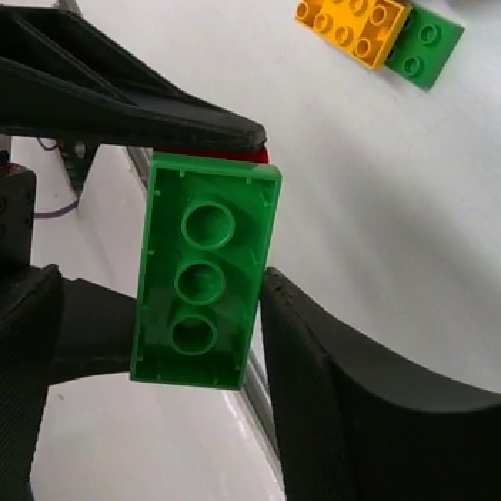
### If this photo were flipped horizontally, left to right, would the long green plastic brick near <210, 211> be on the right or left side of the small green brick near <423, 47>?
right

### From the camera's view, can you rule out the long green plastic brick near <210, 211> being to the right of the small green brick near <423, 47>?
yes

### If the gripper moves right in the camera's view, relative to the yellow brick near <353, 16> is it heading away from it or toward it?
toward it

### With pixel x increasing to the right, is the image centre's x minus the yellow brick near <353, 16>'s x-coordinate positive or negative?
negative

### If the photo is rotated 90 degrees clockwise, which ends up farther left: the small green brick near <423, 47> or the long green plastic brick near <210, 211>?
the long green plastic brick

